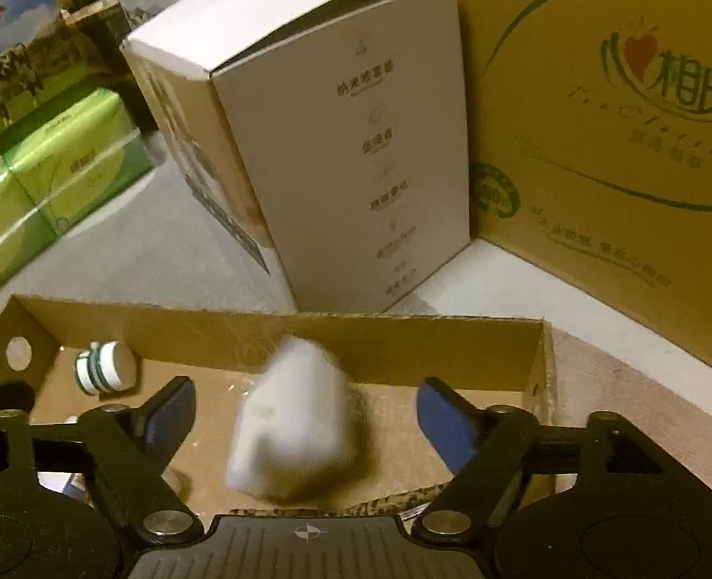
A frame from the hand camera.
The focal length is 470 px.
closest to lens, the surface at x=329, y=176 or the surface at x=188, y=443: the surface at x=329, y=176
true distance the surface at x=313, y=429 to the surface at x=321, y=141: 12 cm
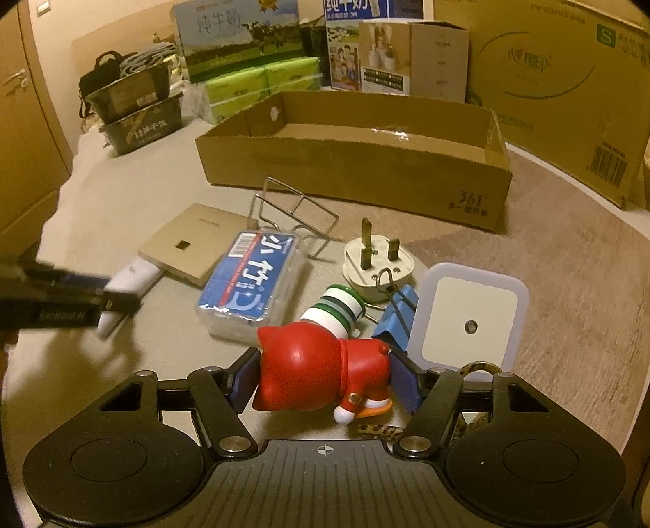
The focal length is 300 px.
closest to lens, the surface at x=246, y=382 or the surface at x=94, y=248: the surface at x=246, y=382
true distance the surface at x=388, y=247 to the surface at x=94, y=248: 34 cm
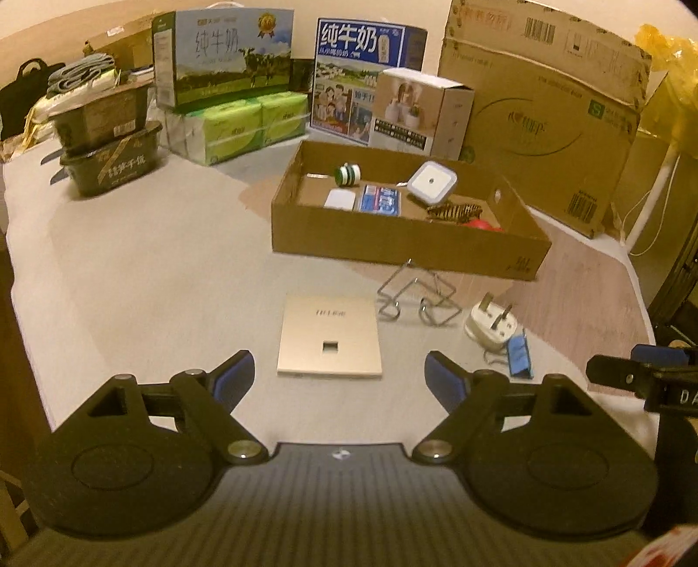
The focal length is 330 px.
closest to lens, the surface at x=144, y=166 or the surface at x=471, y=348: the surface at x=471, y=348
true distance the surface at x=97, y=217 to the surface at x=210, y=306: 29 cm
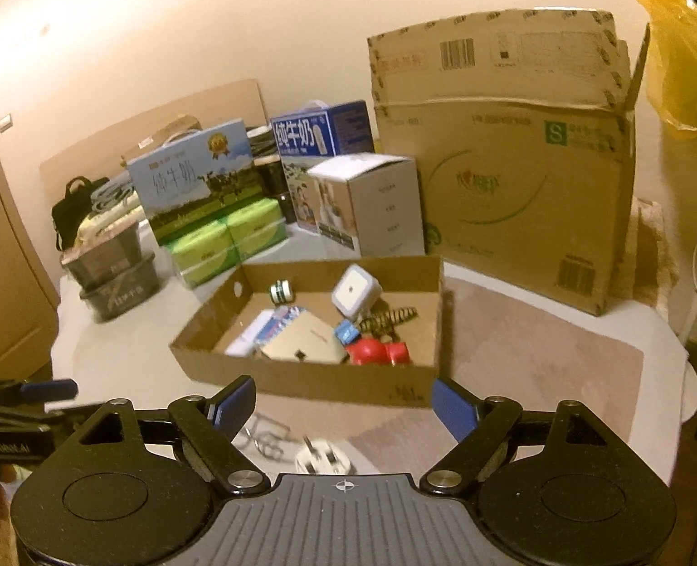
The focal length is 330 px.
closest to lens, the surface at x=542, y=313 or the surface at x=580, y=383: the surface at x=580, y=383
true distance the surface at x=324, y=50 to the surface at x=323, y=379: 151 cm
